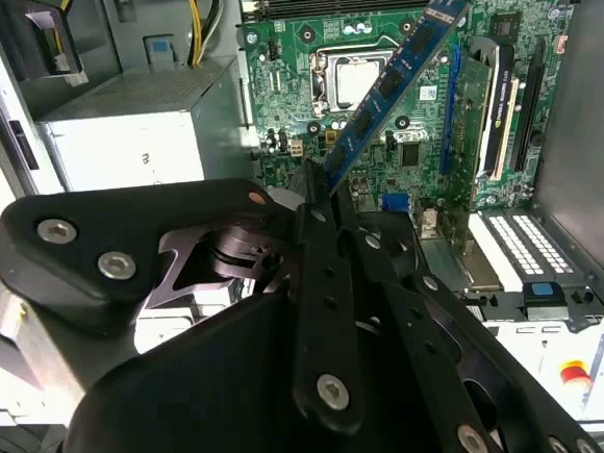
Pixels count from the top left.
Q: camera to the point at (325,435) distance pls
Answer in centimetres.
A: 6.2
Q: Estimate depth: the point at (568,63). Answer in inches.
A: 12.2
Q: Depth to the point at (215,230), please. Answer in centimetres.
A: 11.0
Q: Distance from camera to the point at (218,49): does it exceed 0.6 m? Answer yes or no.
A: no
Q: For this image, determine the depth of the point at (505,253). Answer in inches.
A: 13.1
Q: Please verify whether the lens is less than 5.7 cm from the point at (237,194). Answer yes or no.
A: no
